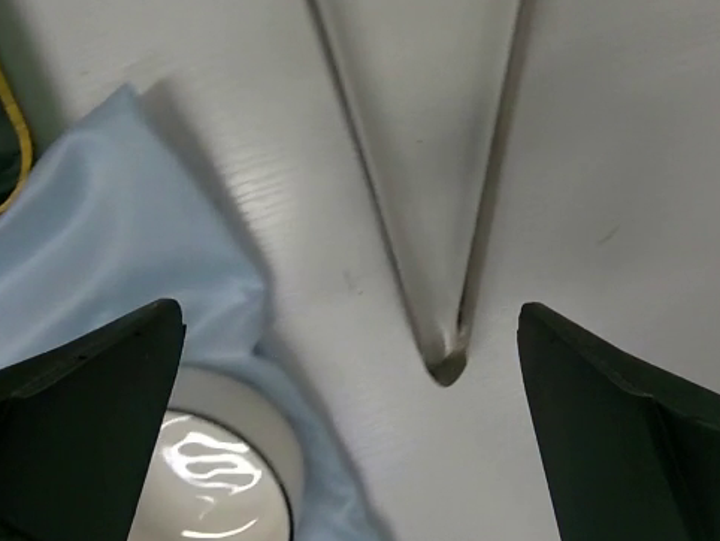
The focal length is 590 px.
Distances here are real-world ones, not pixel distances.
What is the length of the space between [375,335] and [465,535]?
119mm

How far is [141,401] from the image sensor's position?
0.128 meters

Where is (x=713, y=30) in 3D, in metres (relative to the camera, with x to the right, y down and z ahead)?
(0.158, -0.107, 0.251)

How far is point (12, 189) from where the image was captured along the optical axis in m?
0.262

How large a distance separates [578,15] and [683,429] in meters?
0.228

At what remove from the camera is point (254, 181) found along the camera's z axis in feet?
0.881

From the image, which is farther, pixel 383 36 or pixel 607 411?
pixel 383 36

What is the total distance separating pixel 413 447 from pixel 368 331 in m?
0.065

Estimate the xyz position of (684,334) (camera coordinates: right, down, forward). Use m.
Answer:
(0.159, 0.031, 0.283)

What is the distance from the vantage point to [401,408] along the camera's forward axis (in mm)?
294

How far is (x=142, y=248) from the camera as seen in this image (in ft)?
0.841

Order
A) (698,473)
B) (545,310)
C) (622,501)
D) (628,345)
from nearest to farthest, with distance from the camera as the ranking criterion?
1. (698,473)
2. (622,501)
3. (545,310)
4. (628,345)

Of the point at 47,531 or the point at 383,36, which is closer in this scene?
the point at 47,531

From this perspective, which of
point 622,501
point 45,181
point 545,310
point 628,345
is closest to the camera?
point 622,501

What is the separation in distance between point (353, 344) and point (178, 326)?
0.142 meters

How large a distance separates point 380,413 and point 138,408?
7.19 inches

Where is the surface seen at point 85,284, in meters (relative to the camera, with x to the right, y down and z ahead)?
(-0.122, 0.006, 0.262)

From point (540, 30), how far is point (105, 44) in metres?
0.192

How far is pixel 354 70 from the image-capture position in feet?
0.842

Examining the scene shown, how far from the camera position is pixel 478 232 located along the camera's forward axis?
273 millimetres

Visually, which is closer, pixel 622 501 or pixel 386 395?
pixel 622 501

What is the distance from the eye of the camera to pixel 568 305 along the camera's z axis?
0.281 meters

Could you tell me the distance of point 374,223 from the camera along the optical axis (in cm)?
27.3
